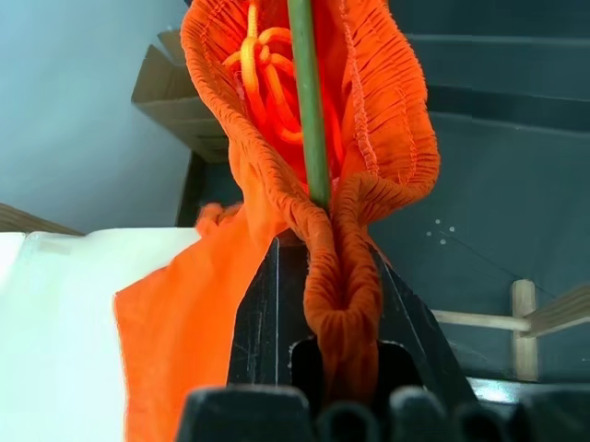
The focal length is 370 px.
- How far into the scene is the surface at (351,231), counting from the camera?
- 0.070 meters
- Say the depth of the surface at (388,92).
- 0.120 meters
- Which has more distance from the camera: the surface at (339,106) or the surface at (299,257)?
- the surface at (339,106)
